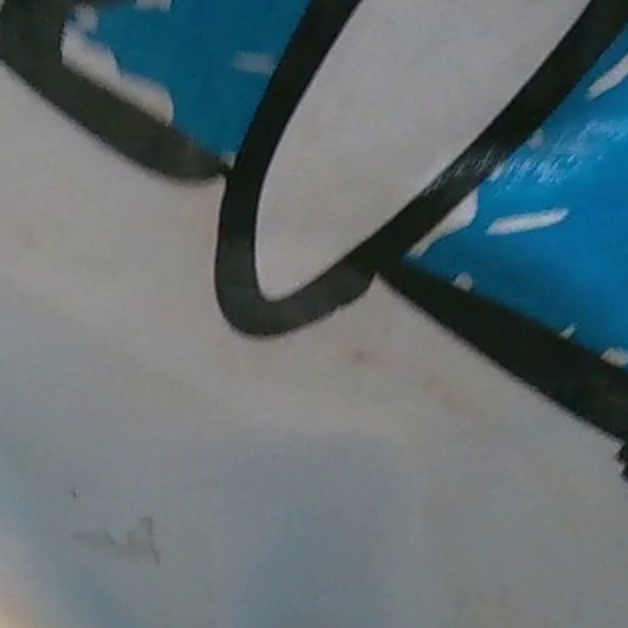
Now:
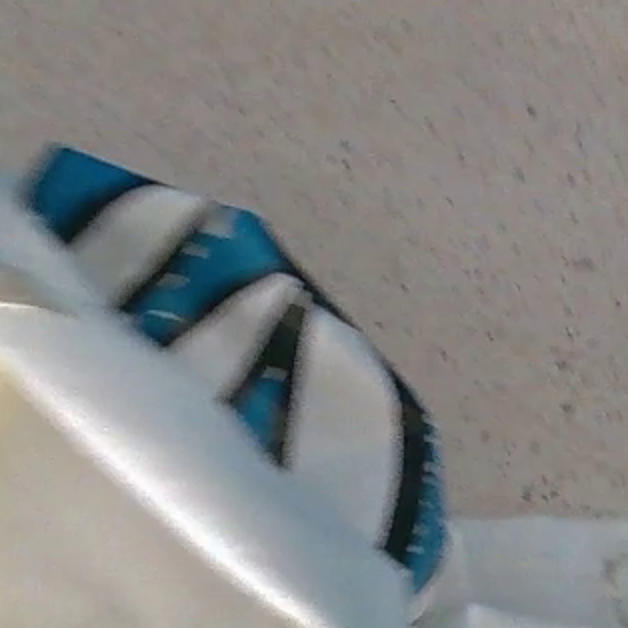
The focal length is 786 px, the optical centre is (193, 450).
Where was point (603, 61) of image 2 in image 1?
out of view
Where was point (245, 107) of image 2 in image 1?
out of view
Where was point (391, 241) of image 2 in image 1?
out of view
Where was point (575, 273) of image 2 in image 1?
out of view
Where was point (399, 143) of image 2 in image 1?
out of view
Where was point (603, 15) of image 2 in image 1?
out of view
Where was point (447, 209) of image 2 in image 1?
out of view
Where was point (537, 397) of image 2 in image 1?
out of view
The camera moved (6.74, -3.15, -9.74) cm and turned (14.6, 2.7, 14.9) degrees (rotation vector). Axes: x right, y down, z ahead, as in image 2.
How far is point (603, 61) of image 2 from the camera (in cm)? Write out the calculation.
Match in image 1: out of view, so can't triangulate
Estimated depth ≈ 32.9 cm
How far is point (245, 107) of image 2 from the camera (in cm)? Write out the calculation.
Match in image 1: out of view, so can't triangulate
Estimated depth ≈ 34.9 cm
